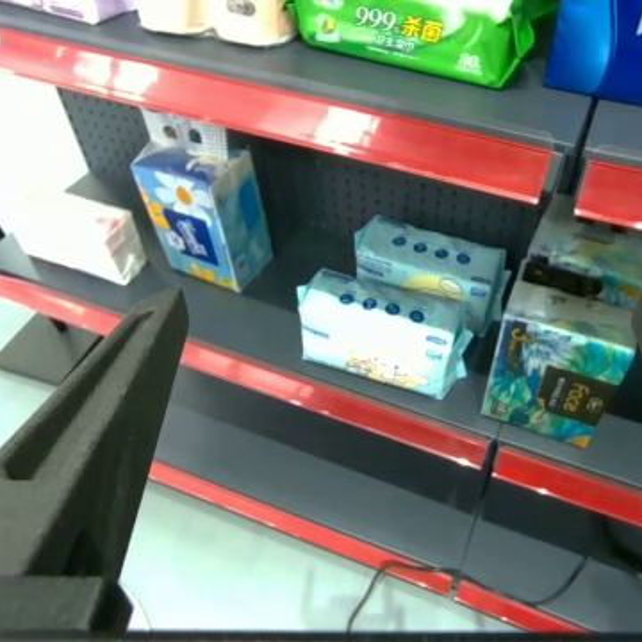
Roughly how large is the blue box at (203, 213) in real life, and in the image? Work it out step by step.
True size ≈ 18.6 cm
Edges: (189, 154), (220, 284)
Apparent size = sqrt((220 - 189)^2 + (284 - 154)^2) = 134 px
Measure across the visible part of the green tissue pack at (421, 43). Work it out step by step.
True size ≈ 18.5 cm
Edges: (309, 43), (532, 43)
Apparent size = 532 - 309 = 223 px
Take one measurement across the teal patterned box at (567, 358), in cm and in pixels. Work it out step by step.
True size ≈ 12.8 cm
Edges: (500, 334), (623, 378)
Apparent size = sqrt((623 - 500)^2 + (378 - 334)^2) = 131 px
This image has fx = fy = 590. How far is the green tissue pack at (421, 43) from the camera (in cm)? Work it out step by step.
Depth = focal length * true size / apparent size = 590 * 18.5 / 223 = 48.9 cm
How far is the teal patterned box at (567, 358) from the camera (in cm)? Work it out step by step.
Depth = focal length * true size / apparent size = 590 * 12.8 / 131 = 57.6 cm
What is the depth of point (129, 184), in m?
1.008
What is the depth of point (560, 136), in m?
0.415
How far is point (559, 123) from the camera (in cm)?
42.8
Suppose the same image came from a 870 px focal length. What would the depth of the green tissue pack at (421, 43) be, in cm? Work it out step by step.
Depth = focal length * true size / apparent size = 870 * 18.5 / 223 = 72.2 cm
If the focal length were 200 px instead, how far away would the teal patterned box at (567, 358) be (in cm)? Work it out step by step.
Depth = focal length * true size / apparent size = 200 * 12.8 / 131 = 19.5 cm
